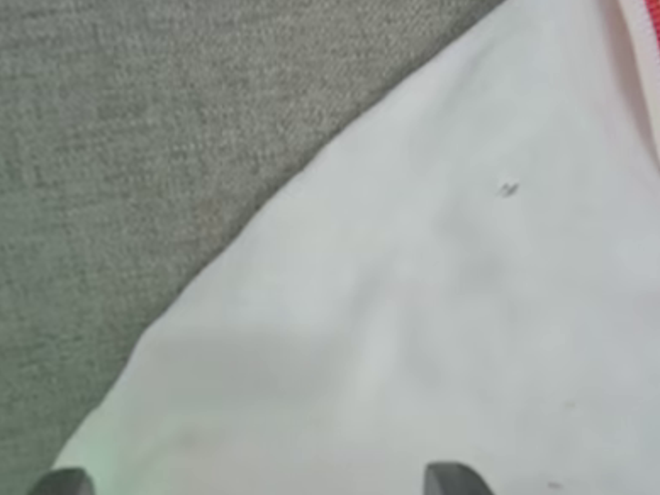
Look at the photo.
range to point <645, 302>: 14.3 cm.
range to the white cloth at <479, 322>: 13.8 cm.
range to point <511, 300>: 13.9 cm.
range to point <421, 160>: 13.9 cm.
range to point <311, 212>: 13.7 cm.
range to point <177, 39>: 13.7 cm.
